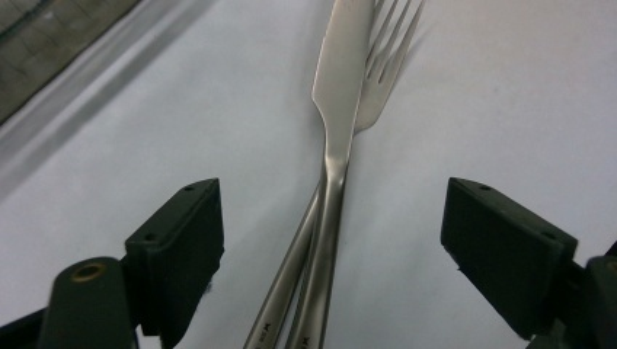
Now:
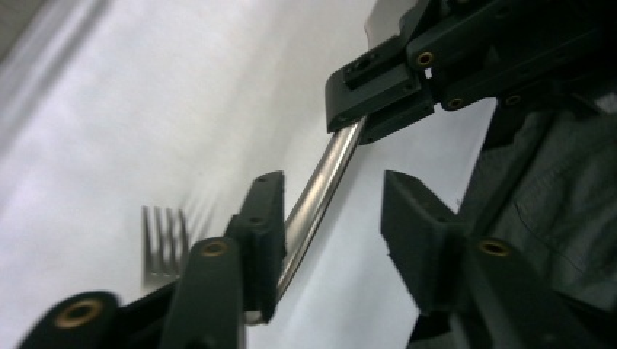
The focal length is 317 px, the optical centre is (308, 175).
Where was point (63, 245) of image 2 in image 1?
[282, 25]
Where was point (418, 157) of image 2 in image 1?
out of view
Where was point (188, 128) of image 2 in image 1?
out of view
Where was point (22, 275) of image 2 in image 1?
[241, 40]
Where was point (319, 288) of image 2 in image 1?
[520, 156]
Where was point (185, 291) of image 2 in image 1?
on the gripper
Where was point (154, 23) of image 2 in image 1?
out of view
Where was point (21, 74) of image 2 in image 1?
out of view
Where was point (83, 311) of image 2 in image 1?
on the gripper
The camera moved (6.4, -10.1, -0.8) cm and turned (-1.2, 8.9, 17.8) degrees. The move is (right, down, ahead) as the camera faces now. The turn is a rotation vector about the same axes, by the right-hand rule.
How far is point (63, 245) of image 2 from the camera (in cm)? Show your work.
Match in image 1: (282, 25)
Lens distortion: small
With the camera's turn undone = (282, 25) rotated by (1.2, -8.9, -17.8) degrees = (183, 35)
Disparity in y = 35 − 245 = -210 px
Pixels from centre = 35 − 175 = -140 px
Depth = (focal length × move down − pixels from centre × move ahead) / disparity = (317 × (-10.1) − (-140) × (-0.8)) / (-210) = (-3201.7 − 112) / (-210) = -3313.7 / (-210) = 15.8 cm
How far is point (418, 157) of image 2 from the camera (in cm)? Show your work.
Match in image 1: out of view, so can't triangulate
Depth ≈ 18.9 cm
